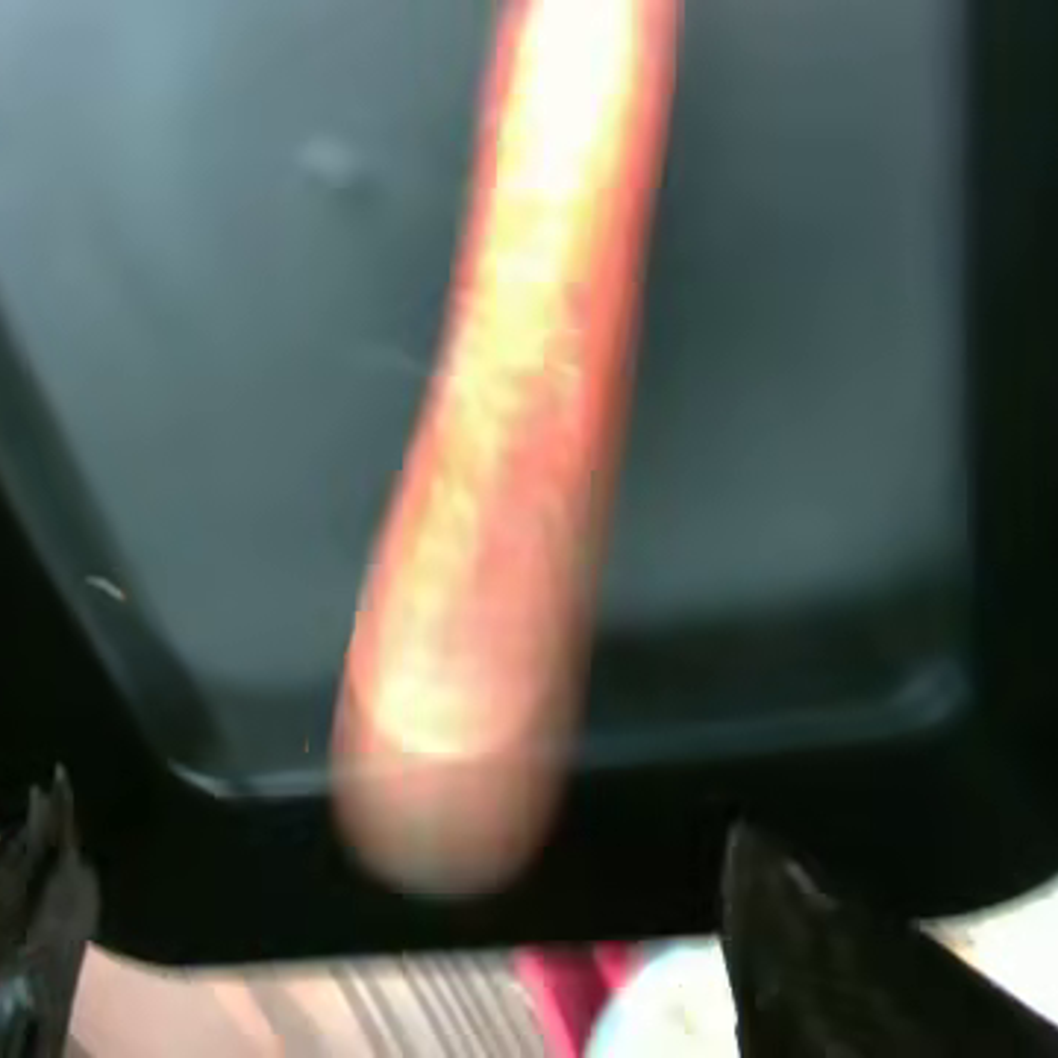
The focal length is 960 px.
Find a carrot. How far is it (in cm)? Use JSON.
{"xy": [489, 468], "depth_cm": 15.9}
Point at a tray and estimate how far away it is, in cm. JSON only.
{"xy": [113, 351], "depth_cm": 16.1}
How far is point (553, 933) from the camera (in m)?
0.174
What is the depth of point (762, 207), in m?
0.136
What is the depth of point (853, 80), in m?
0.126
